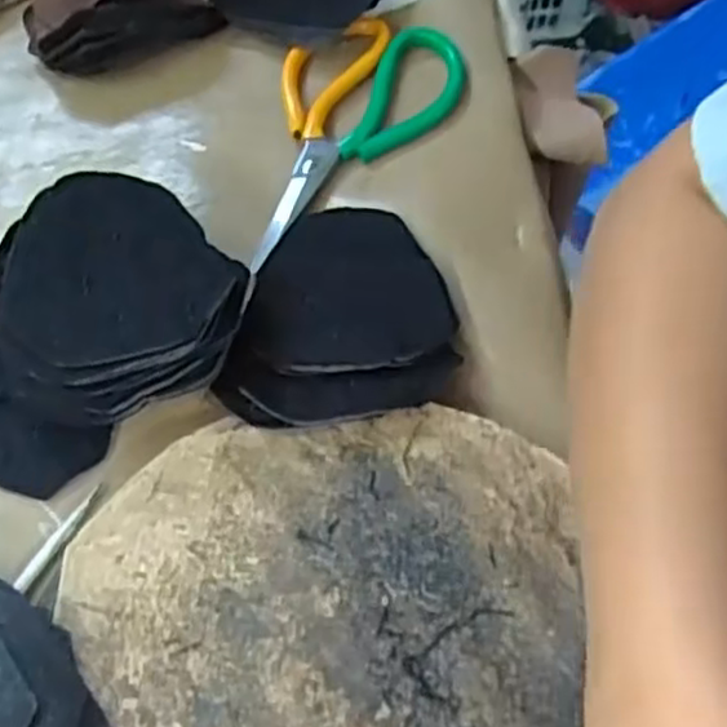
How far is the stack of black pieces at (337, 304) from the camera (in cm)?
42.2
